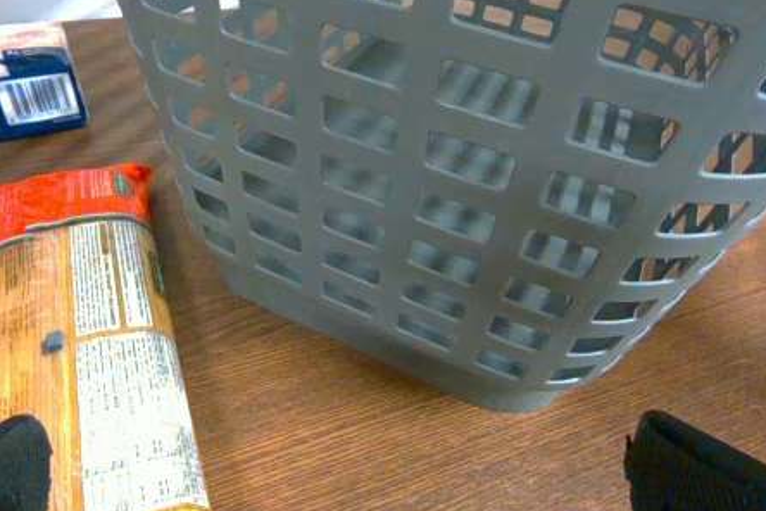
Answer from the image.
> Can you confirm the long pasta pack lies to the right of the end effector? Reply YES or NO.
NO.
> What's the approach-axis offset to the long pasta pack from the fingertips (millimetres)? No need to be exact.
122mm.
